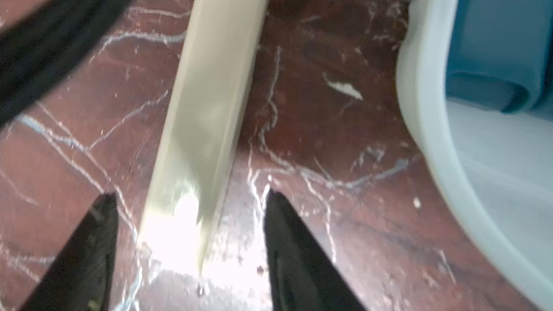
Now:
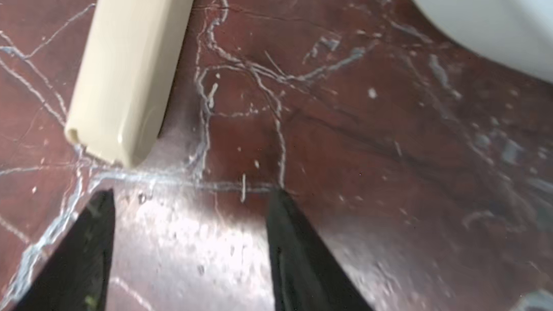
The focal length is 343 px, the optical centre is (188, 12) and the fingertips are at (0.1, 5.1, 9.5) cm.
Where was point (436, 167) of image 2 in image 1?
[480, 277]
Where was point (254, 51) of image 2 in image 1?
[303, 156]
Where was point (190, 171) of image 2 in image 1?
[245, 267]
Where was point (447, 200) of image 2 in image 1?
[490, 309]
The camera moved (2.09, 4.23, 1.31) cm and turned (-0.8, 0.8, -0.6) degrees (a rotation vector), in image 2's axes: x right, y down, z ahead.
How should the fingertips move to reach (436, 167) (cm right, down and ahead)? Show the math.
In image 1: (480, 277)
Lens distortion: small, but non-square pixels can throw off triangulation
Depth: about 11.9 cm
Right of the camera: about 8.6 cm
Down from the camera: about 5.0 cm
Offset = (right, down, depth) - fingertips = (8.6, 5.0, 11.9) - (0.1, 5.1, 9.5) = (8.5, -0.1, 2.4) cm
Between the fingers? no
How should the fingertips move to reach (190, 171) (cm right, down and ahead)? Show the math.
In image 1: (245, 267)
Lens distortion: small, but non-square pixels can throw off triangulation
Depth: about 13.8 cm
Right of the camera: about 0.1 cm
Down from the camera: about 6.0 cm
Offset = (right, down, depth) - fingertips = (0.1, 6.0, 13.8) - (0.1, 5.1, 9.5) = (0.0, 0.9, 4.3) cm
Between the fingers? no
